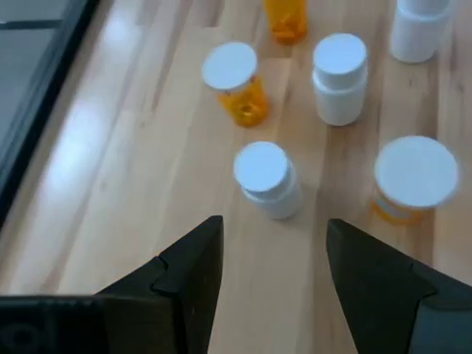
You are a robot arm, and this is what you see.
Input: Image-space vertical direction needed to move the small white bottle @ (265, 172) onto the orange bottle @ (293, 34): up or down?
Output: up
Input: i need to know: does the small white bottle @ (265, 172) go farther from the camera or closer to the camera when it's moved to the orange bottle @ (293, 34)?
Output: farther
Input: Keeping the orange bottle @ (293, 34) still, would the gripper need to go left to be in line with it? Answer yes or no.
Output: No
